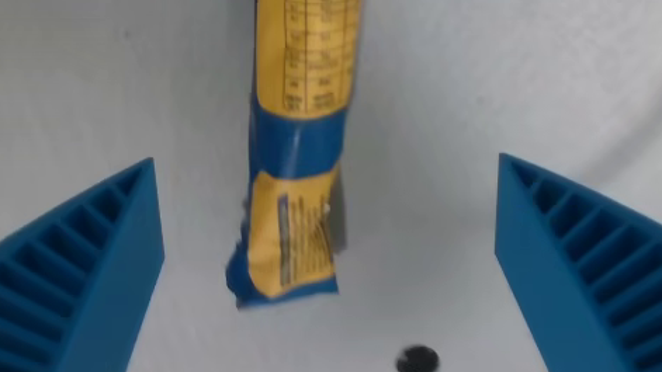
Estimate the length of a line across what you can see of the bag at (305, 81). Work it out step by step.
Real size ≈ 3.2 cm
Opposite edges: (254, 77), (353, 85)
Size in pixels = √((353 - 254)² + (85 - 77)²) = 99 px
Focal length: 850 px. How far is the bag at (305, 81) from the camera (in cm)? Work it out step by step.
Depth = focal length × real size / size in pixels = 850 × 3.2 / 99 = 27.5 cm
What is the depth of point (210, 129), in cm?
30.7
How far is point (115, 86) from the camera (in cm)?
29.9
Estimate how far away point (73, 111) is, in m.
0.302
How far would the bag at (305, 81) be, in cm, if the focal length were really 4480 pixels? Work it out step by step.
Depth = focal length × real size / size in pixels = 4480 × 3.2 / 99 = 144.8 cm
